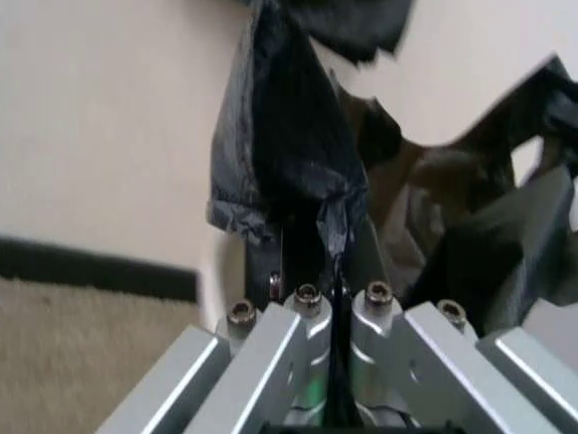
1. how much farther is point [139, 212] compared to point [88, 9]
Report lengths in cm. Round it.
11
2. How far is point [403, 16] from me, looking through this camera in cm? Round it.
41
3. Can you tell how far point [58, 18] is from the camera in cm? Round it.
40
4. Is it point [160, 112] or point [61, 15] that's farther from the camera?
point [160, 112]
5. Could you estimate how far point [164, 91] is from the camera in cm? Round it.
47
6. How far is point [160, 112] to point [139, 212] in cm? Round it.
13
